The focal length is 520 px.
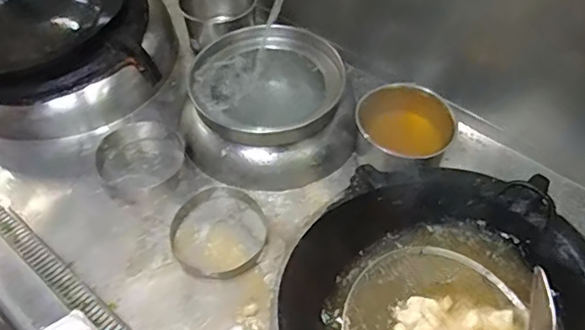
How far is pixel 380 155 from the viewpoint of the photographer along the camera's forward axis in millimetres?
1011

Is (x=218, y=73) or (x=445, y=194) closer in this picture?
(x=445, y=194)

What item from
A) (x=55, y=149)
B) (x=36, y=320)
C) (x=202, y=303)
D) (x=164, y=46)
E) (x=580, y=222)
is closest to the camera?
(x=36, y=320)

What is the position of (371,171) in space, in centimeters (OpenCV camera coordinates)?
(13.3, 1.1, 87.7)

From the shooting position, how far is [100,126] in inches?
45.27

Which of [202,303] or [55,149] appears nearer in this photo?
[202,303]

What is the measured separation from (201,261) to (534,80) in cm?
75.5

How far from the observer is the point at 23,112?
3.601 ft

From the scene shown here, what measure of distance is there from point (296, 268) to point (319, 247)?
0.057 meters

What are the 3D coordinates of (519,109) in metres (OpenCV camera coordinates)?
(0.475, -0.117, 1.095)

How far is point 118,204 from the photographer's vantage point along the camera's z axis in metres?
1.027

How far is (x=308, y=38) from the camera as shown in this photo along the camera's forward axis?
1094mm

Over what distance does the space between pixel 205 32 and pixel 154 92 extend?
196 millimetres

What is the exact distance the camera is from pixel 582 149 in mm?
1040

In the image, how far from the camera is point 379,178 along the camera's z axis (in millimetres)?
857

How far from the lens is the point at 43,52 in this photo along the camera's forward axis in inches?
47.77

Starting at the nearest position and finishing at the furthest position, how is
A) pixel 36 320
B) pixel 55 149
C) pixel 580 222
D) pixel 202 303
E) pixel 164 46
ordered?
pixel 36 320
pixel 202 303
pixel 580 222
pixel 55 149
pixel 164 46

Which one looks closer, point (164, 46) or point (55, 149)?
point (55, 149)

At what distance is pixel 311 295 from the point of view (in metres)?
0.768

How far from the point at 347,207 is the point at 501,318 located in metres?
0.269

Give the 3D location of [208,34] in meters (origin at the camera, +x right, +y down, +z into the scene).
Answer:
(-0.202, -0.316, 1.264)

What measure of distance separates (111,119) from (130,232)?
0.301 m

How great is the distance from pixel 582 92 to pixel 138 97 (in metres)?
0.929
